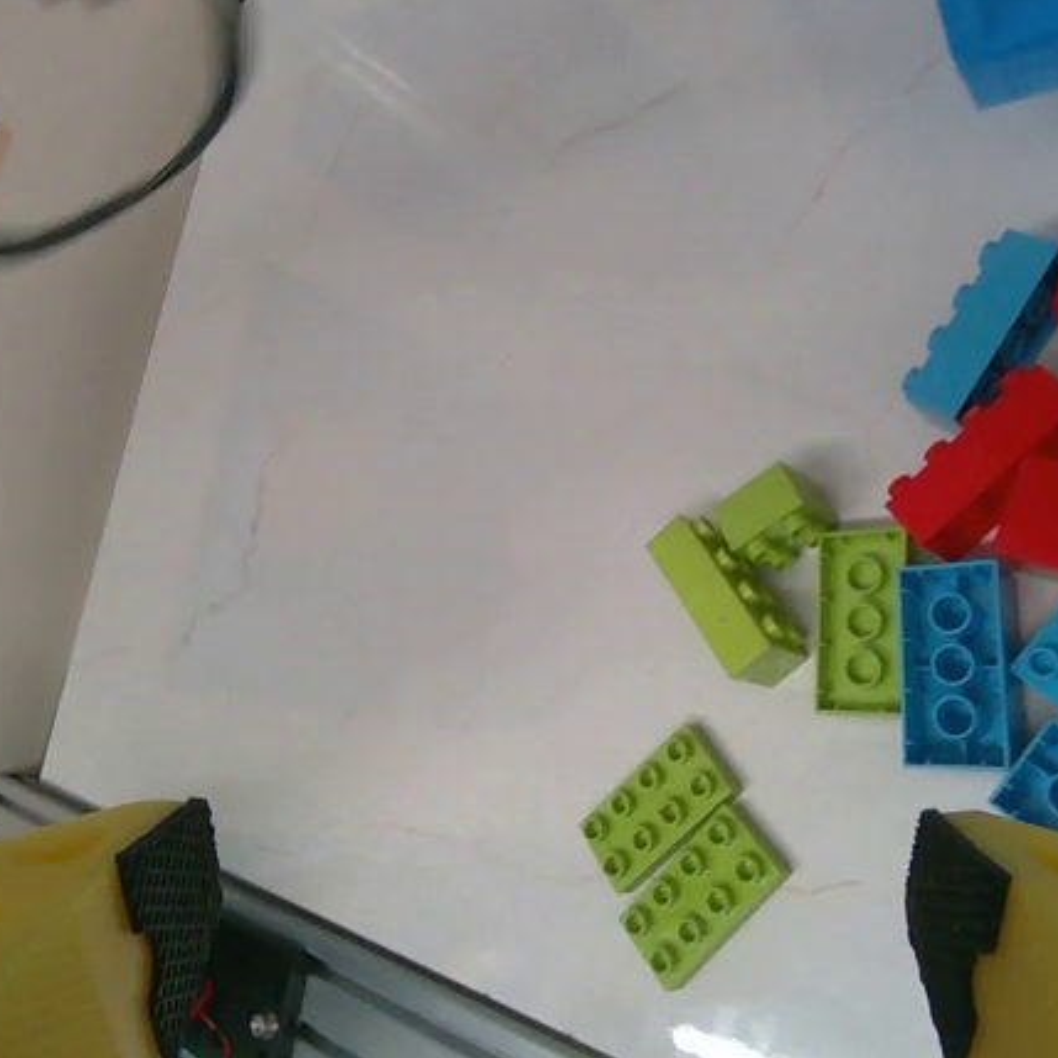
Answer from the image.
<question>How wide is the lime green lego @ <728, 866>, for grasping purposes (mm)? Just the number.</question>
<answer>31</answer>
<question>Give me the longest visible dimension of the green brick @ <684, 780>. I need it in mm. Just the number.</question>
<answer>62</answer>
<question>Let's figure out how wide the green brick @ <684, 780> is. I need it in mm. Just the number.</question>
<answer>30</answer>
